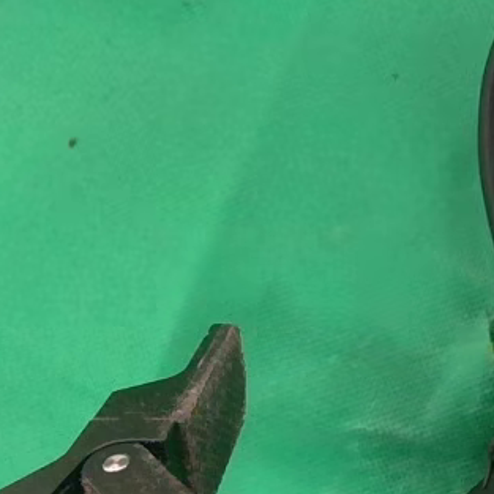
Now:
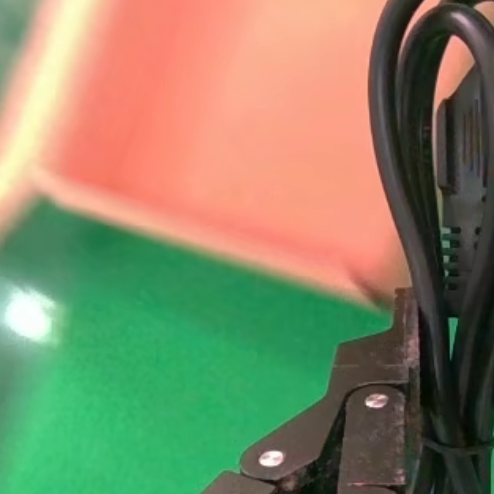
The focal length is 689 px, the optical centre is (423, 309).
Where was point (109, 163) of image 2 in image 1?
out of view
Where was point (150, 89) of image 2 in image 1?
out of view
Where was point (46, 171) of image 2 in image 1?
out of view
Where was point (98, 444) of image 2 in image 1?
out of view
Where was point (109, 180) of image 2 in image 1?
out of view
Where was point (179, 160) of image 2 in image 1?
out of view
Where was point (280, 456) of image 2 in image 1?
on the gripper
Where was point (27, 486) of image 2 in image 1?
out of view
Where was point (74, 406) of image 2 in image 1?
out of view
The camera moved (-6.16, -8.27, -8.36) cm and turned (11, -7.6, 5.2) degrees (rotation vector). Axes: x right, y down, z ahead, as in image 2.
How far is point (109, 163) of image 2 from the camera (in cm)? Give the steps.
In image 1: out of view, so can't triangulate
Estimated depth ≈ 31.6 cm
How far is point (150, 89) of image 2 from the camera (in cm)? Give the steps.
In image 1: out of view, so can't triangulate
Estimated depth ≈ 32.4 cm
